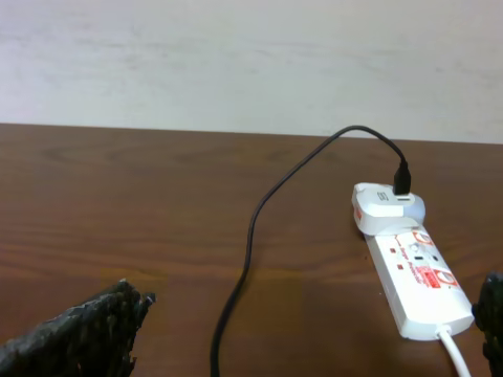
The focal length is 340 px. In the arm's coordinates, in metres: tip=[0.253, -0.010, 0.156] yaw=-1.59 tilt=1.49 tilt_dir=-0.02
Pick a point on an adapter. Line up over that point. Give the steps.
Adapter: pixel (379, 204)
Spot straight below the gripper: below the image
Error right in the image ~ 0.088 m
Error up in the image ~ 0.231 m
Image right, in the arm's axes = (cos(yaw), sin(yaw)) = (cos(-1.59), sin(-1.59)) = (-0.019, -1.000)
Image up, in the arm's axes = (-sin(yaw), cos(yaw)) = (1.000, -0.019)
Move = error right * image right + error up * image up = 0.088 * (-0.019, -1.000) + 0.231 * (1.000, -0.019) = (0.229, -0.092) m
Goal = tip + move = (0.253, -0.010) + (0.229, -0.092) = (0.482, -0.102) m
Length of the move = sqrt(0.229**2 + (-0.092)**2) = 0.247 m
Lined up already (within 0.02 m)? 0.247 >= 0.02, so no
